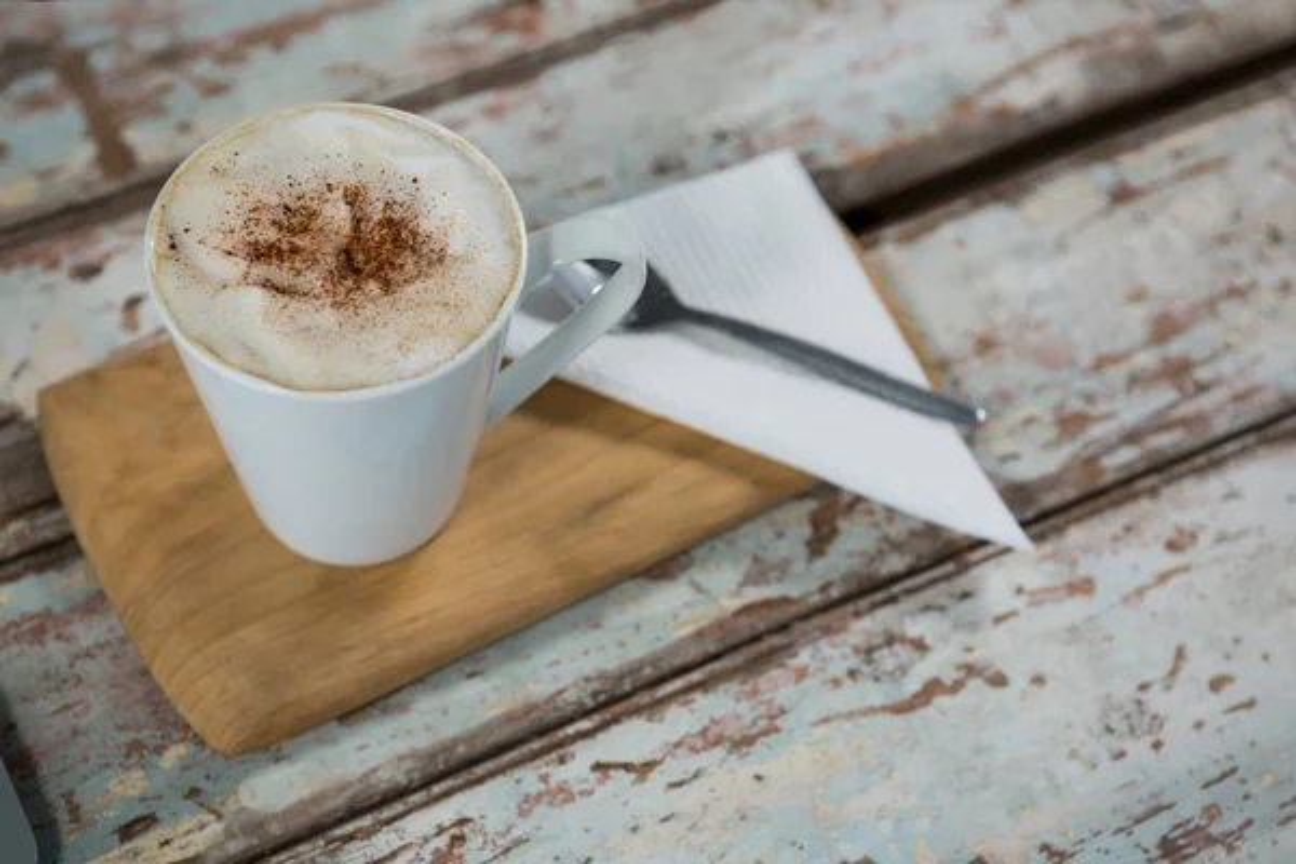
* **depth of the cappuccino foam:** 429 mm
* **depth of the mug rim:** 414 mm
* **depth of the white ceramic mug:** 432 mm
